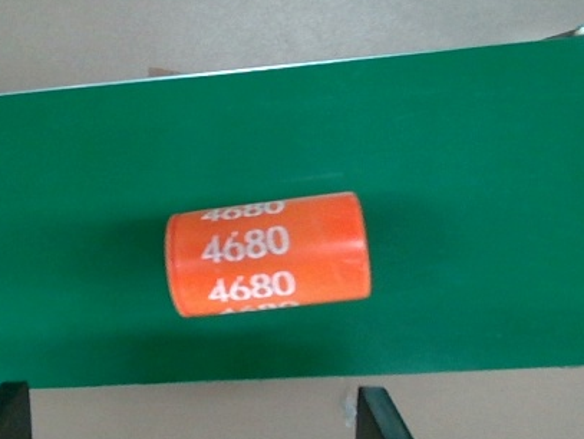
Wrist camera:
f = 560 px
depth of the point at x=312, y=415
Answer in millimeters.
358 millimeters

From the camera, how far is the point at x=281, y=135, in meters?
0.253 meters

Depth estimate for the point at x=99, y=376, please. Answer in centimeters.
27.3 centimeters

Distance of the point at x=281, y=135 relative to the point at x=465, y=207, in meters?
0.089 meters

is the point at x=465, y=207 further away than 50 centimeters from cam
No

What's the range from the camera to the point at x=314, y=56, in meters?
0.315 meters

